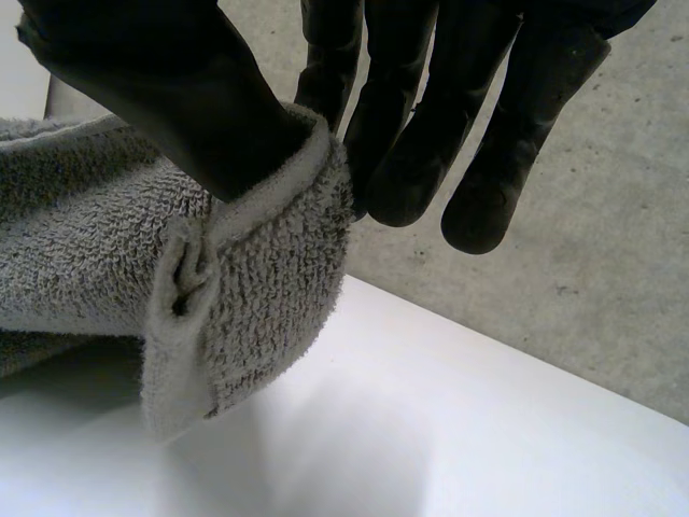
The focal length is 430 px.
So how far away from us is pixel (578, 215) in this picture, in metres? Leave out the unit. 0.571
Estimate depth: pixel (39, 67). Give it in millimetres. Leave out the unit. 784
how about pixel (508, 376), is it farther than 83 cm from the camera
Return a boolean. False
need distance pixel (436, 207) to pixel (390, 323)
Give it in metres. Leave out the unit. 0.189
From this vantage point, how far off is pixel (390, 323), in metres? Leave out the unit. 0.568
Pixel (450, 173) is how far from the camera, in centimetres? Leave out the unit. 61.3
